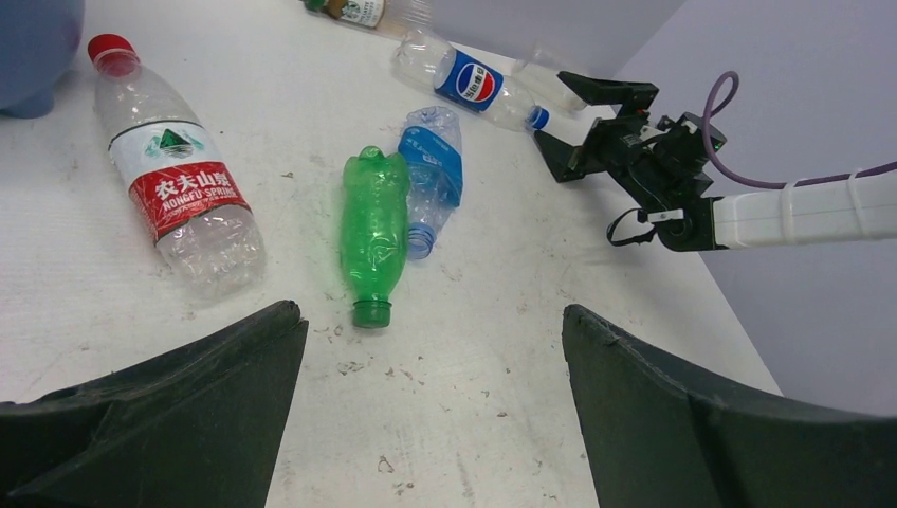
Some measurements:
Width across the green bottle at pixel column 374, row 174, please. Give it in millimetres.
It's about 55 mm across.
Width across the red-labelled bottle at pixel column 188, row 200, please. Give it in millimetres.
It's about 67 mm across.
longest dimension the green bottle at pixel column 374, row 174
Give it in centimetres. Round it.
around 16 cm
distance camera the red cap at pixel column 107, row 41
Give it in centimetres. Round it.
Looks like 36 cm.
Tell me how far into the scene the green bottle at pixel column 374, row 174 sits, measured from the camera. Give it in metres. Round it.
Maybe 0.40 m.
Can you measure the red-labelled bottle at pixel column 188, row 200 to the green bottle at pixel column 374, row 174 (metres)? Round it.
Roughly 0.15 m in a straight line.
